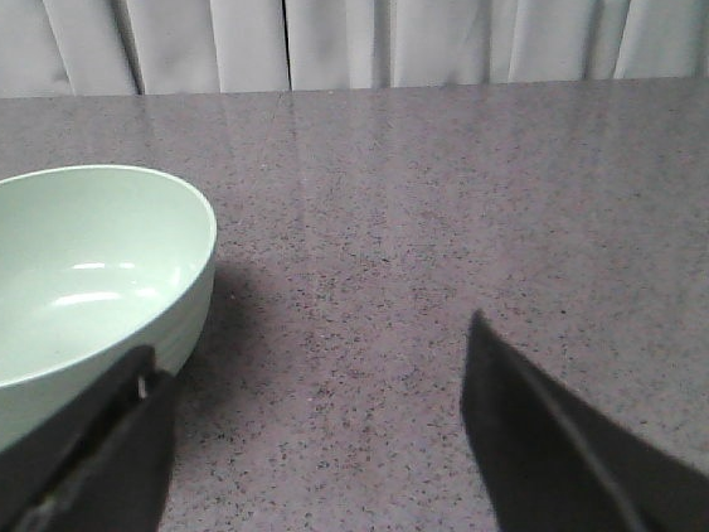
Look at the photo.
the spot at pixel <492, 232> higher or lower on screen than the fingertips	higher
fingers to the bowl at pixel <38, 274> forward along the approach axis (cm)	28.4
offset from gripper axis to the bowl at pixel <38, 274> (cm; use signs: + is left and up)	+18.5, -11.6
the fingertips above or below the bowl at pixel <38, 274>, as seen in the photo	below
